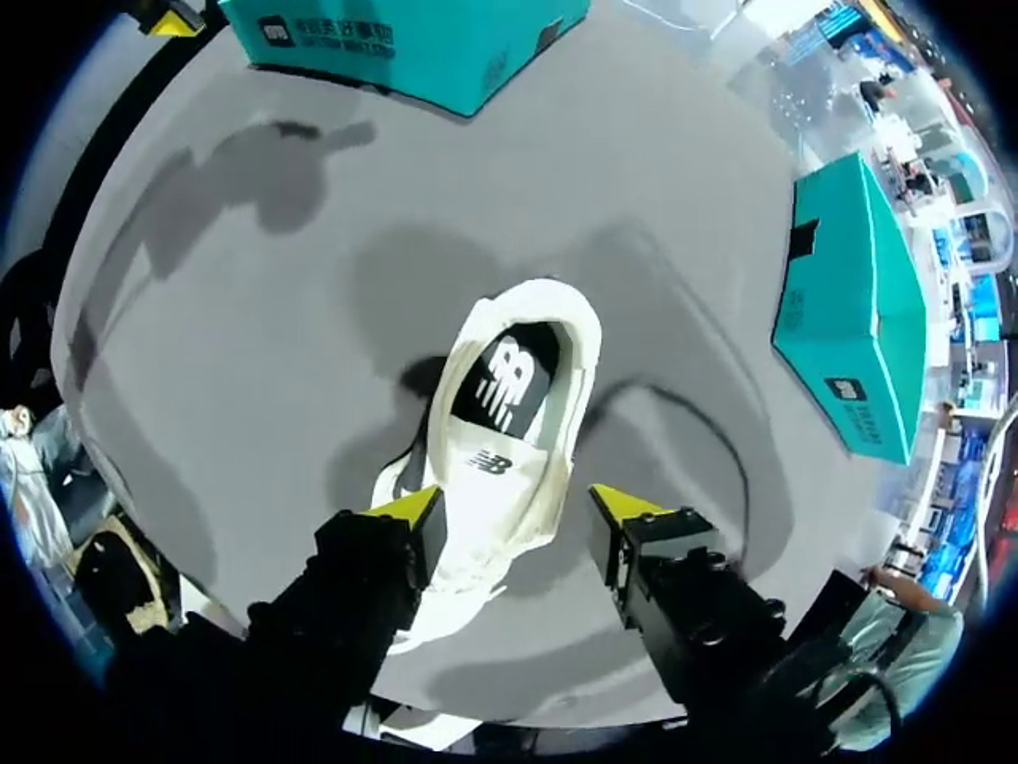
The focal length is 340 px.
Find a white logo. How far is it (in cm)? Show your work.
Position in the image: (511, 366)
Edges: (489, 413), (520, 351)
Span in the image = sqrt((520 - 489)^2 + (413 - 351)^2) = 69 px
Actual span: about 4.6 cm
Distance = focal length * actual span / span in the image = 340 * 4.6 / 69 = 22.7 cm
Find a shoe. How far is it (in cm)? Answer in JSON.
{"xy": [532, 338], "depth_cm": 22.2}
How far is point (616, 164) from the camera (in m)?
0.275
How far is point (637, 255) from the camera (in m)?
0.279
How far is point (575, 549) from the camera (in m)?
0.274
